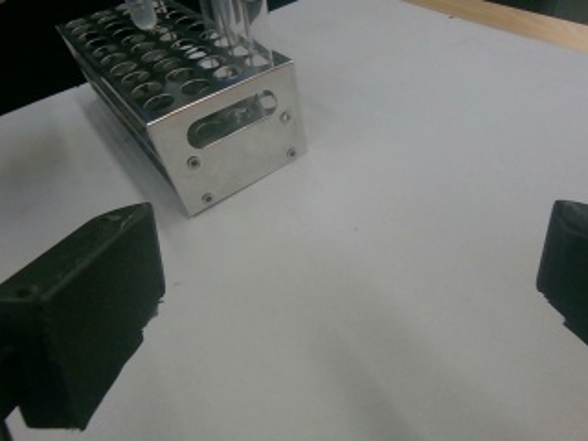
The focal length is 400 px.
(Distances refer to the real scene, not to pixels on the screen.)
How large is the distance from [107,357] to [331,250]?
174mm

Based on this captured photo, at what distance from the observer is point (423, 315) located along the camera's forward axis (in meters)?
0.198

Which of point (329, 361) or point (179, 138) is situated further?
point (179, 138)

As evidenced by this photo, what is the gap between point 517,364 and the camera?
173 millimetres

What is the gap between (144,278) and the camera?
0.083m

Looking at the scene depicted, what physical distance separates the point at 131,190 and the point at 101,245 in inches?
9.98

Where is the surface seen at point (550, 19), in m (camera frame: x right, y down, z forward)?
(0.291, -0.229, 0.432)

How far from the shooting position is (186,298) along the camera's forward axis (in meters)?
0.232

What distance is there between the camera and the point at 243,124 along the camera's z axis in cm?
26.6

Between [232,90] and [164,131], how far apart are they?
4.7cm

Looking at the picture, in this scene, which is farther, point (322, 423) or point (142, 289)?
point (322, 423)

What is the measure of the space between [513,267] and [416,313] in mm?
61

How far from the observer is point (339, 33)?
1.460ft

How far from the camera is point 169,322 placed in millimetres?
223

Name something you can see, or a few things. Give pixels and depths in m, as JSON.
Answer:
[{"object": "metal rack", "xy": [199, 101], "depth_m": 0.236}]

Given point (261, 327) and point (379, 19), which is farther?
point (379, 19)

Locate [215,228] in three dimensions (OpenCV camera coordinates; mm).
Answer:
(-51, 5, 266)

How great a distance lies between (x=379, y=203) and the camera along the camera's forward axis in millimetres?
258
